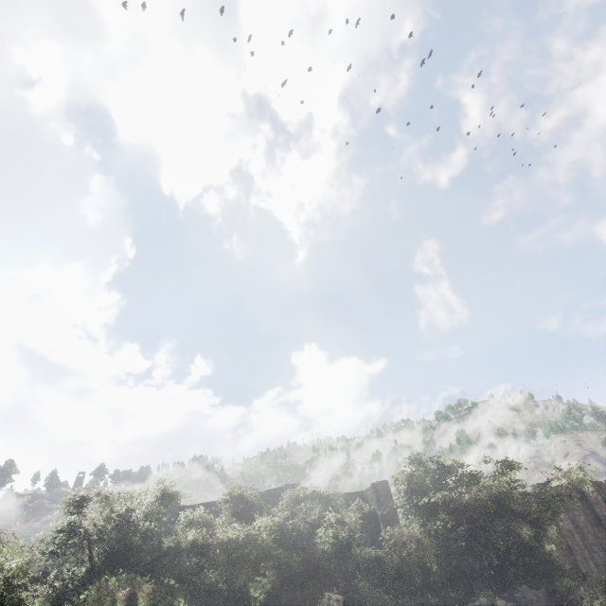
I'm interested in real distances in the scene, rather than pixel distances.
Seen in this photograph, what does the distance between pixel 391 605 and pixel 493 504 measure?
23.6ft

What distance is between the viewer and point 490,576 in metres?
15.9

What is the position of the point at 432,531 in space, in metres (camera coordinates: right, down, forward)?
(6.60, 11.67, 15.47)

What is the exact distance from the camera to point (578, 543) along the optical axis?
2923 cm

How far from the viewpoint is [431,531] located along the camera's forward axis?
15.5 metres

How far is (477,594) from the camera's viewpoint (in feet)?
46.3

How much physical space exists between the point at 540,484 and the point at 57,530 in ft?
137

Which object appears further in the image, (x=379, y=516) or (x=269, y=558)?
(x=379, y=516)

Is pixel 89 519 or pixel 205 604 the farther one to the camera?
pixel 205 604

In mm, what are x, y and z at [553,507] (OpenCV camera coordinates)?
(13341, 10870, 16141)

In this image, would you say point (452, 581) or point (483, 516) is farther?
point (452, 581)

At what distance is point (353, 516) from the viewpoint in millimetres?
13500

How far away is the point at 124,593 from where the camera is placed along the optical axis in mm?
8547

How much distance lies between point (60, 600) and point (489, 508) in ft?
57.9

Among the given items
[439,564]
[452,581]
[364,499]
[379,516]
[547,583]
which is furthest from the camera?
[364,499]

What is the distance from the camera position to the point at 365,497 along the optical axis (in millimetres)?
33094

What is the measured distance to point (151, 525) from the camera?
14070 mm

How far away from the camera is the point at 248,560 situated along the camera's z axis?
1248cm

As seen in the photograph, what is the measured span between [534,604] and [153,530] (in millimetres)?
17028

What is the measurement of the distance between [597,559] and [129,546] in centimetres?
4123

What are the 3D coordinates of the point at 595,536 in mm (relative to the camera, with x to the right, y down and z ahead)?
(28711, 22941, 29781)

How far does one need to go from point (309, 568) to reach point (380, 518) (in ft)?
51.5

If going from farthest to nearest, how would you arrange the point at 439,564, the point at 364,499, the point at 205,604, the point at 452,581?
the point at 364,499
the point at 452,581
the point at 439,564
the point at 205,604
